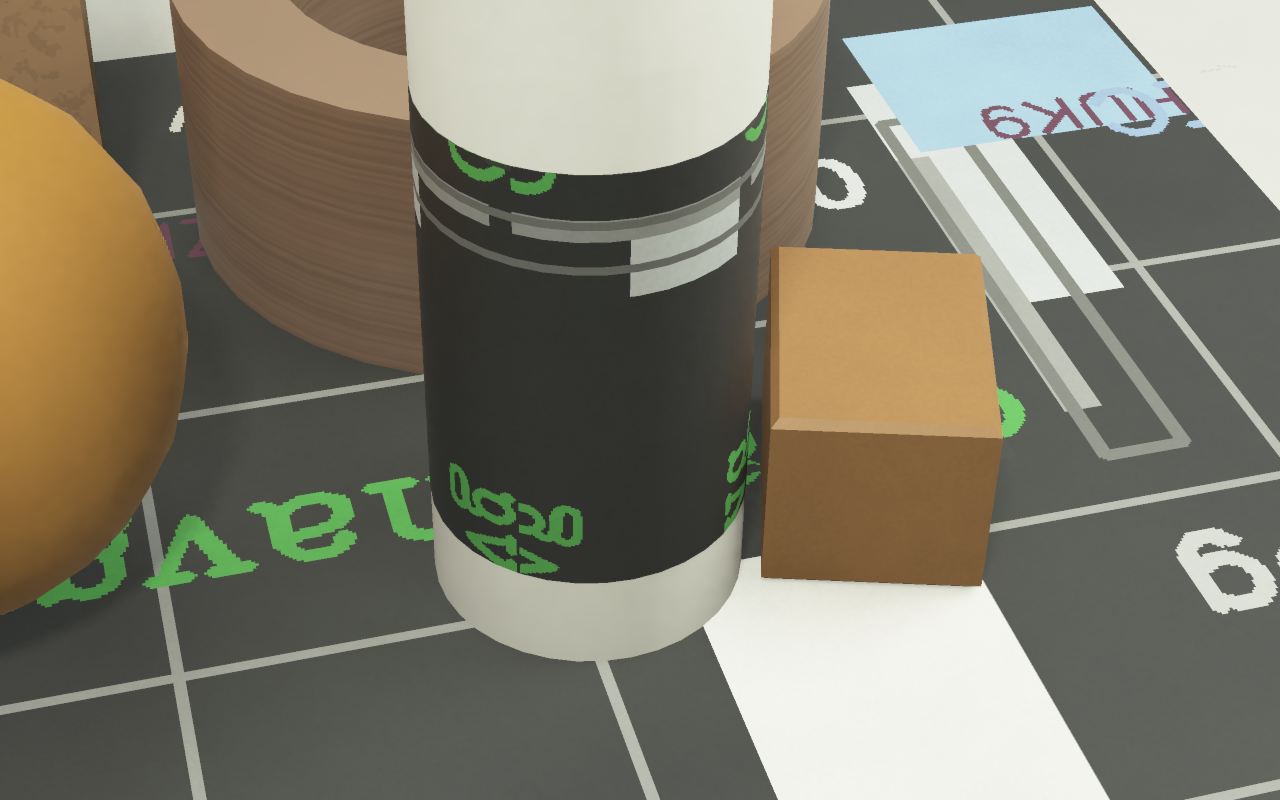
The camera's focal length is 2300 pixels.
Question: Where along the depth axis is the point at x=1215, y=339, counting from the camera in mm? Number only.
Answer: 383

Question: How much is the distance from the block at x=877, y=418 to the point at x=562, y=499 in mm? Number only.
Answer: 46

Question: Which one is more distant from the lens: the block at x=877, y=418 or the point at x=127, y=74?
Answer: point at x=127, y=74

Question: Need depth of the point at x=1042, y=175 from the camera. Answer in mm. Number only.
Answer: 421

Question: In this picture, how far from the camera is the point at x=336, y=289 in mm? Number only.
Answer: 368

Question: Note to self: check how much farther the point at x=1160, y=401 is from the camera than the point at x=562, y=499. Answer in mm. Number only.
Answer: 66

